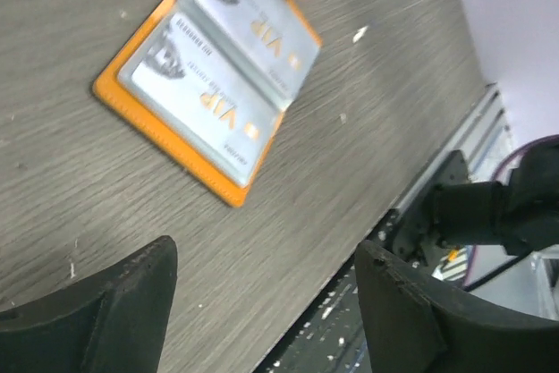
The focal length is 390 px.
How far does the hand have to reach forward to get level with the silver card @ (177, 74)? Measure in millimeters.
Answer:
Approx. 105mm.
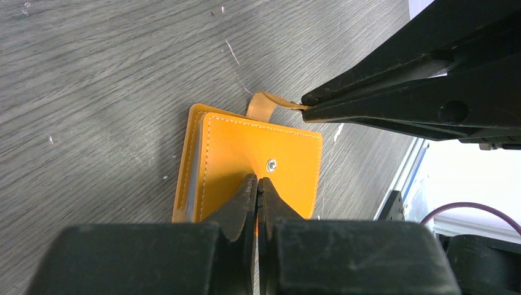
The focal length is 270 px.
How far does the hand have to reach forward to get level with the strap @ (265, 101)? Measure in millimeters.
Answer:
Approx. 62mm.
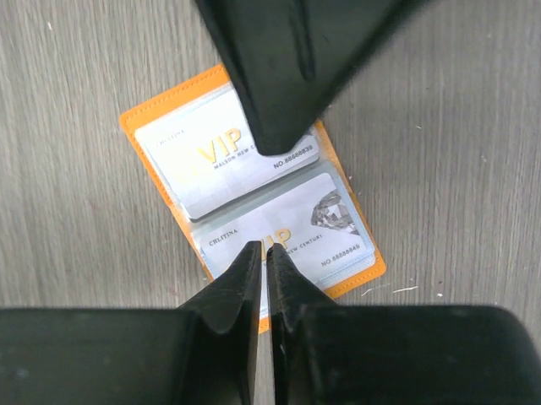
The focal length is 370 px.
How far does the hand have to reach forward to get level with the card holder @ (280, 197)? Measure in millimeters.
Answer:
Approx. 57mm.
